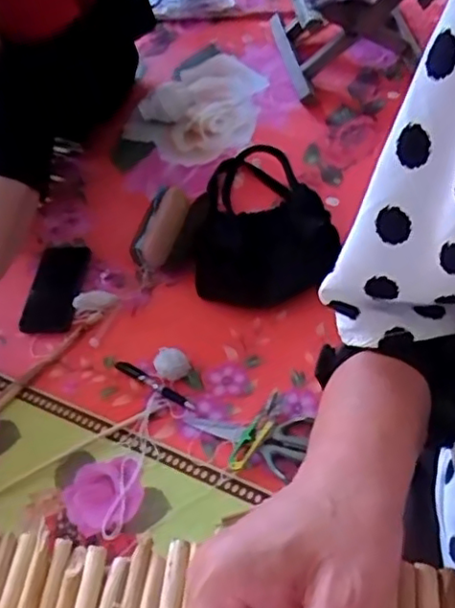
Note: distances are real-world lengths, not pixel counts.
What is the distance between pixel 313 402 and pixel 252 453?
0.111 metres

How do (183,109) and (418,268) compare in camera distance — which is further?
(183,109)

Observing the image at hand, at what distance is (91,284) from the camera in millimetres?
976

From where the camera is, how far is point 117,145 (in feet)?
3.772

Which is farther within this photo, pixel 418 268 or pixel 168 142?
pixel 168 142

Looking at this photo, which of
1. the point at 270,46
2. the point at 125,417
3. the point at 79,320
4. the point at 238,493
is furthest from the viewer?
the point at 270,46

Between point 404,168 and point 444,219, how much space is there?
27 millimetres

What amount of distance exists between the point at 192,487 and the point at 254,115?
0.702 metres

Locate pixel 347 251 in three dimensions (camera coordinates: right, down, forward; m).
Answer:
(0.056, -0.024, 0.299)

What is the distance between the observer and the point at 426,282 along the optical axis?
0.290m

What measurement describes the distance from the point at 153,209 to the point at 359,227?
0.730 meters

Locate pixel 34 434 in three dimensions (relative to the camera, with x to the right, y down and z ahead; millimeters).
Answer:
(-255, 174, 854)

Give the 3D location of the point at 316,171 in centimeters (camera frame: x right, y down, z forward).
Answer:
(15.1, -22.2, 110.1)

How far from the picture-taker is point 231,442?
801 mm

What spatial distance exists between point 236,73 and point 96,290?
56.9 cm

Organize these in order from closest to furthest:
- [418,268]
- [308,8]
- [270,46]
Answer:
[418,268] < [308,8] < [270,46]

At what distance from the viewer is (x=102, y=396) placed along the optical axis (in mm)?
878

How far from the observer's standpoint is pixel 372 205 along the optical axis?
28.6 cm

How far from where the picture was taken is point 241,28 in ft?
4.457

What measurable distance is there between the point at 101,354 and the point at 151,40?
2.272 feet

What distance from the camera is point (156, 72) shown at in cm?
129.9

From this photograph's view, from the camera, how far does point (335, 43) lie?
46.32 inches

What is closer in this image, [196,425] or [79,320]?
[196,425]
